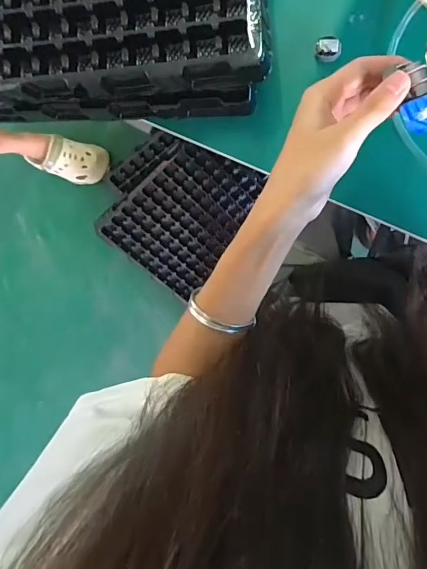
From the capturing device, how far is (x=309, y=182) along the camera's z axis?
249 mm

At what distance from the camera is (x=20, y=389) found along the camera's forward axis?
1431mm

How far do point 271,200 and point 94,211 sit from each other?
3.677 ft

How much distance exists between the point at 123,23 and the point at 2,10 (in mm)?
132

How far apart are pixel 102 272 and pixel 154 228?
37.7 cm

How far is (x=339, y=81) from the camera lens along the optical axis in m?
0.24

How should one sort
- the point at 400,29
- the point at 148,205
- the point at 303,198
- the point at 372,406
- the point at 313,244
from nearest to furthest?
the point at 303,198, the point at 372,406, the point at 400,29, the point at 313,244, the point at 148,205

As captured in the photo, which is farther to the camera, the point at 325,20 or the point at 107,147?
the point at 107,147

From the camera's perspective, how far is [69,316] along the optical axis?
140.5cm

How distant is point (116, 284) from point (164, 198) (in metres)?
0.46

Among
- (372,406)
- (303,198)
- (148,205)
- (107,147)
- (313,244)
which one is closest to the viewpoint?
(303,198)

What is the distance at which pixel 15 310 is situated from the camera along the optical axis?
1.35m

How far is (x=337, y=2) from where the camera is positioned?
38.5 cm

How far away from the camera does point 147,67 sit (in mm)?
358

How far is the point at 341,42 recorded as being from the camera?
390mm

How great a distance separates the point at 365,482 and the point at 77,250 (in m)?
1.24

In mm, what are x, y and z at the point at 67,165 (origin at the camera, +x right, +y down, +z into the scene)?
(-428, -371, 1197)

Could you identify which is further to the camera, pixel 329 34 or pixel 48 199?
pixel 48 199

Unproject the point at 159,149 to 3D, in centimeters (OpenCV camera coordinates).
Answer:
(-13.4, -34.8, 97.7)

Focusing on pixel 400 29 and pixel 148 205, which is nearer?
pixel 400 29

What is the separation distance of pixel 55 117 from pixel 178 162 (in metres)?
0.54

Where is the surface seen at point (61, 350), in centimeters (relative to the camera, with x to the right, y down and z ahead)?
(-48.0, 18.1, 143.1)

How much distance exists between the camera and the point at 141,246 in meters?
1.10
